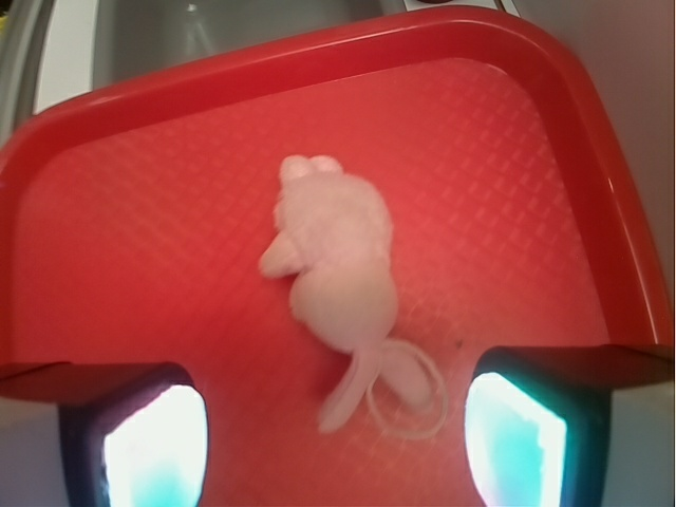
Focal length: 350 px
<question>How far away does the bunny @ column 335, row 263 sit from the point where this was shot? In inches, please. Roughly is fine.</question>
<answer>4</answer>
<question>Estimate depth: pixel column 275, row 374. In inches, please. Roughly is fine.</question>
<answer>6</answer>
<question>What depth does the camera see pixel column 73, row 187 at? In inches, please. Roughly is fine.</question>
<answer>7</answer>
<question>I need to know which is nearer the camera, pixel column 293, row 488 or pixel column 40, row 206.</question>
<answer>pixel column 293, row 488</answer>
